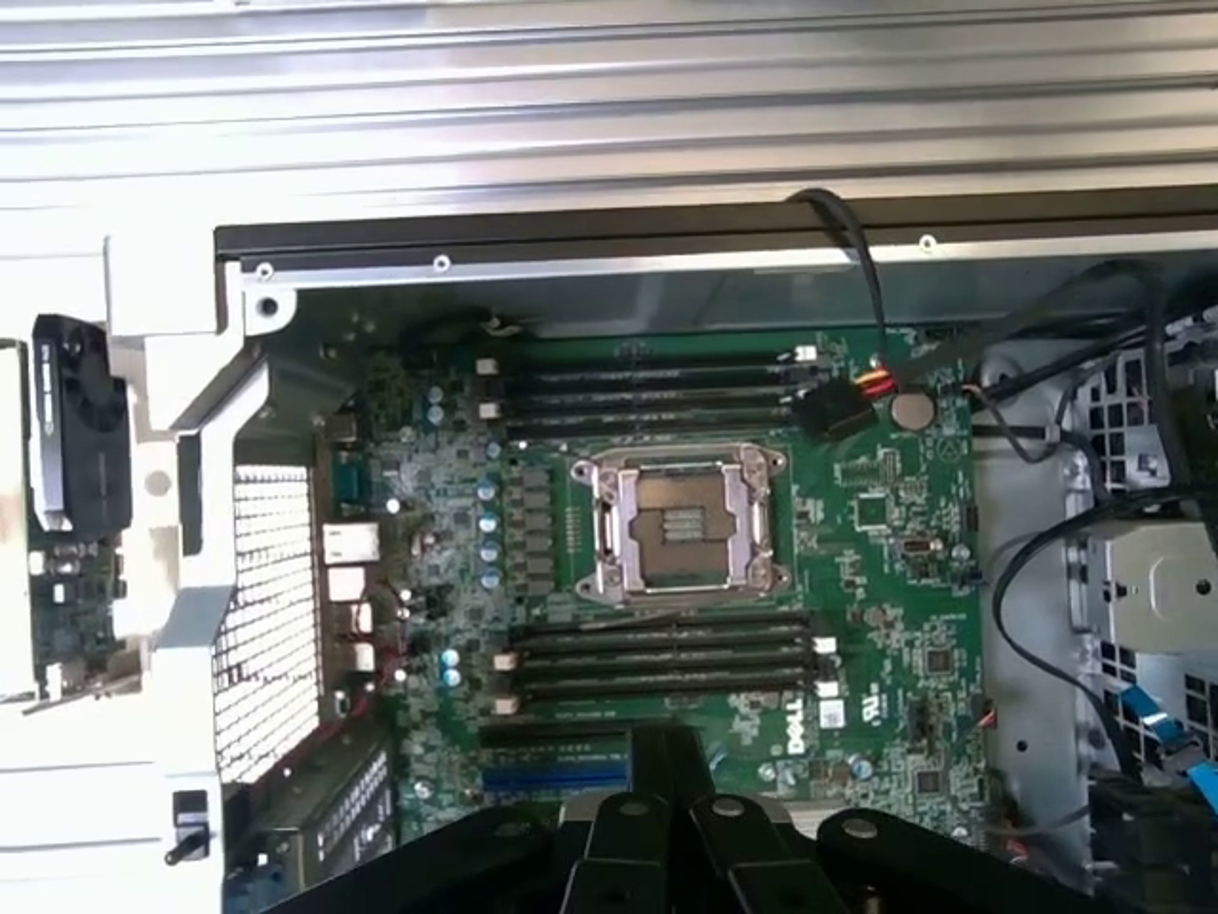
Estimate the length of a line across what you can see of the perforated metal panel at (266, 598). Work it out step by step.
Actual size ≈ 11.0 cm
Endpoints: (266, 465), (266, 770)
Size in the image = 770 - 465 = 305 px
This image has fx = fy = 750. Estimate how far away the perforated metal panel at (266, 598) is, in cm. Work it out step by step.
Depth = focal length × actual size / size in the image = 750 × 11.0 / 305 = 27.0 cm
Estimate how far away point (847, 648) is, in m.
0.360
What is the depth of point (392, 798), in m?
0.358
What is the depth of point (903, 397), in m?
0.357
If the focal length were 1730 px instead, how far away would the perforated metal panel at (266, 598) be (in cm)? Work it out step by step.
Depth = focal length × actual size / size in the image = 1730 × 11.0 / 305 = 62.4 cm
